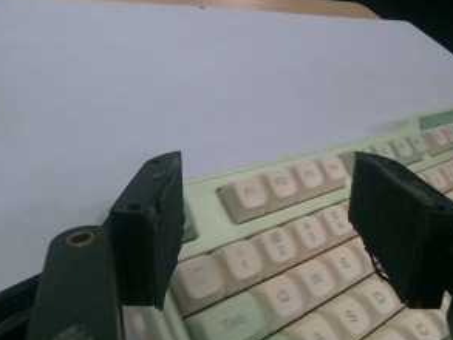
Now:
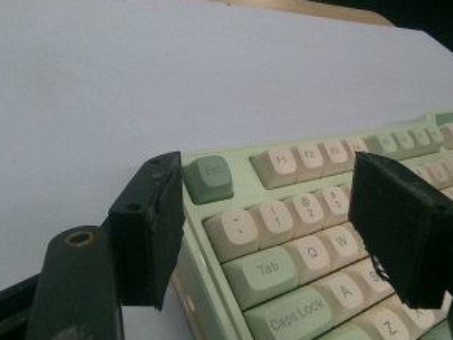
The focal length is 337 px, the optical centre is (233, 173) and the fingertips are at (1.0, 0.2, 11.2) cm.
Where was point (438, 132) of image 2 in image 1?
[420, 139]
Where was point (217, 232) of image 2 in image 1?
[177, 285]
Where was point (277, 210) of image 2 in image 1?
[244, 252]
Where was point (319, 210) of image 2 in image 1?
[290, 245]
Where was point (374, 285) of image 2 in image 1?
[351, 326]
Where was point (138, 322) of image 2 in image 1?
out of view
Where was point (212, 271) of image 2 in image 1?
[172, 328]
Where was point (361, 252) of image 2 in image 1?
[336, 287]
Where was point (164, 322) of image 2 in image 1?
out of view
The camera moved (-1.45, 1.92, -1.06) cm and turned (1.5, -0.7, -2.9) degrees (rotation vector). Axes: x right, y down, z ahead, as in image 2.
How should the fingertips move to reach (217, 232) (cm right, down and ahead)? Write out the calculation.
Same point in image 1: (177, 285)
Lens distortion: small
Corrected for the turn = (177, 285) rotated by (-1.5, 0.7, 2.9) degrees = (175, 292)
Shift in y = 292 - 232 = 60 px
Pixels from centre = 292 - 173 = 119 px
Depth = (focal length * move down - pixels from centre * move ahead) / shift = (337 * 1.92 - 119 * (-1.06)) / 60 = (647.04 - (-126.14)) / 60 = 773.18 / 60 = 12.9 cm
Right of the camera = (x - centre x) * depth / focal length = (217 - 233) * 12.9 / 337 = -0.6 cm
Down from the camera = (y - centre y) * depth / focal length = (232 - 173) * 12.9 / 337 = 2.3 cm
From the fingertips = (right, down, depth) - fingertips = (-0.6, 2.3, 12.9) - (1.0, 0.2, 11.2) = (-1.6, 2.1, 1.7) cm
Would the fingertips close on that exact spot? no
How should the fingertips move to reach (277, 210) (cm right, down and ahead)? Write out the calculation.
Same point in image 1: (244, 252)
Lens distortion: small
Corrected for the turn = (244, 252) rotated by (-1.5, 0.7, 2.9) degrees = (244, 262)
Shift in y = 262 - 210 = 52 px
Pixels from centre = 262 - 173 = 89 px
Depth = (focal length * move down - pixels from centre * move ahead) / shift = (337 * 1.92 - 89 * (-1.06)) / 52 = (647.04 - (-94.34)) / 52 = 741.38 / 52 = 14.3 cm
Right of the camera = (x - centre x) * depth / focal length = (277 - 233) * 14.3 / 337 = 1.9 cm
Down from the camera = (y - centre y) * depth / focal length = (210 - 173) * 14.3 / 337 = 1.6 cm
From the fingertips = (right, down, depth) - fingertips = (1.9, 1.6, 14.3) - (1.0, 0.2, 11.2) = (0.9, 1.4, 3.1) cm
Would the fingertips close on that exact spot? no
